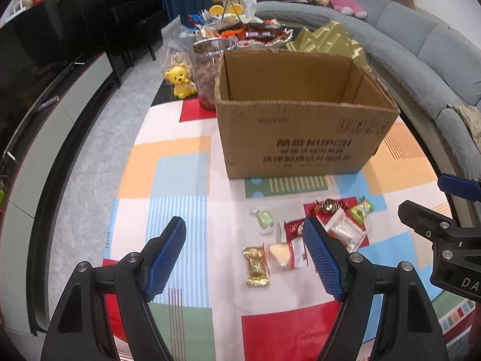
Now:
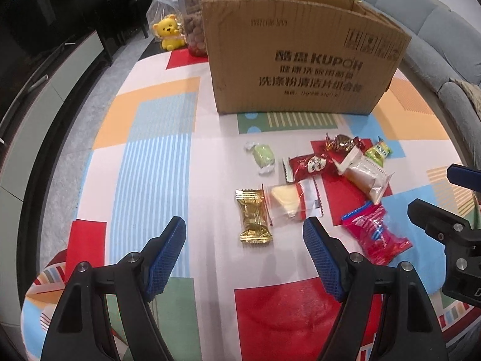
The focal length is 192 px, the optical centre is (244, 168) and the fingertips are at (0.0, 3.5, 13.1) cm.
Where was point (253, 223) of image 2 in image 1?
[255, 272]
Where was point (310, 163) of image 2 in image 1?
[300, 228]
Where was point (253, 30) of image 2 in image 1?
[259, 126]
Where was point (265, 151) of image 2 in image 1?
[266, 216]
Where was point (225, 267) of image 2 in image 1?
[234, 302]
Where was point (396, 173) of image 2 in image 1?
[376, 226]
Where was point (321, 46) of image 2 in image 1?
[316, 133]
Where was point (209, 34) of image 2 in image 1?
[222, 128]
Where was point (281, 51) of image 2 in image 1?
[281, 139]
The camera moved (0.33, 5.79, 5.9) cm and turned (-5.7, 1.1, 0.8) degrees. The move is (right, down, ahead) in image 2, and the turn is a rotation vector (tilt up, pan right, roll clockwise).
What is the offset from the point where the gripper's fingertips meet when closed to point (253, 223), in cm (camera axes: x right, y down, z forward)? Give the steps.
In image 1: (255, 272)
Lens distortion: too large to triangulate
Depth ≈ 16.6 cm
Right of the camera = (x − centre x) × depth / focal length = (253 − 244) × 16.6 / 192 = 0.8 cm
Down from the camera = (y − centre y) × depth / focal length = (223 − 168) × 16.6 / 192 = 4.8 cm
From the fingertips = (right, down, depth) − fingertips = (0.8, 4.8, 16.6) − (0.0, 3.5, 13.1) = (0.8, 1.3, 3.5) cm
Between the fingers? no
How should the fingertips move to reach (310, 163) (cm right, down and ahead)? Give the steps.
In image 1: (300, 228)
Lens distortion: too large to triangulate
Depth ≈ 18.1 cm
Right of the camera ≈ 6.5 cm
Down from the camera ≈ -0.5 cm
From the fingertips = (right, down, depth) − fingertips = (6.5, -0.5, 18.1) − (0.0, 3.5, 13.1) = (6.5, -4.0, 5.0) cm
Between the fingers? no
